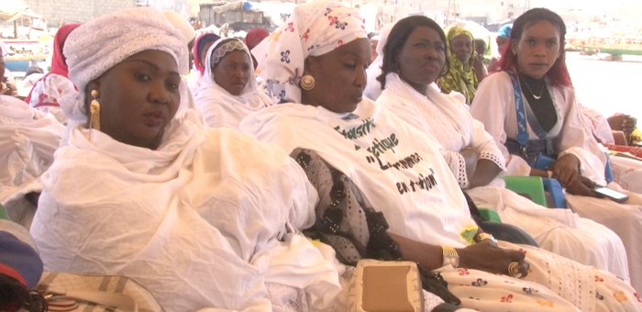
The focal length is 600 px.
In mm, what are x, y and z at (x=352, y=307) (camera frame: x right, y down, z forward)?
(94, 451, 1773)

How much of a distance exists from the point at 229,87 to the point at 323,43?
231cm

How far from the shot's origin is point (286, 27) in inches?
90.6

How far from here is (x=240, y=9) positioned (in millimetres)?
13875

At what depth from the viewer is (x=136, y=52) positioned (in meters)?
1.65

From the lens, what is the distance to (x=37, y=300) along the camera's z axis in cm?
118

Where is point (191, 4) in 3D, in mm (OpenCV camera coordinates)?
(-3357, -3927, 15445)

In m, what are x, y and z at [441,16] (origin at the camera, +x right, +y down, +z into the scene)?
(2.25, -2.59, 11.12)

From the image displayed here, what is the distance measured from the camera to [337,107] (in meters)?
2.32

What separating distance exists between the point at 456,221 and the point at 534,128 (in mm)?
1477

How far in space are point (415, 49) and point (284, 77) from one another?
1.04 metres

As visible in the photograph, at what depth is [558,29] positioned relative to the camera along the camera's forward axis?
143 inches

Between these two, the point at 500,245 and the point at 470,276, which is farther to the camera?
the point at 500,245

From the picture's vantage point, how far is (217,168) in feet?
5.79

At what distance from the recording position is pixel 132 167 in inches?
63.6

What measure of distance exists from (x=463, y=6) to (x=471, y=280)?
14.6 meters

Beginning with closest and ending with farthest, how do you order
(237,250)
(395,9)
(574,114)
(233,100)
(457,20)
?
(237,250) → (574,114) → (233,100) → (457,20) → (395,9)

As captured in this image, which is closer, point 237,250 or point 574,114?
point 237,250

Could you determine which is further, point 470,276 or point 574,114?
point 574,114

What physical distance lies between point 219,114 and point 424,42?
173cm

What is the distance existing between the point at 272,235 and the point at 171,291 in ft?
1.29

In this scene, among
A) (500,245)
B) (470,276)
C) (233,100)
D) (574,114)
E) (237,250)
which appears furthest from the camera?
(233,100)

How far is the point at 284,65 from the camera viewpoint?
2279 mm
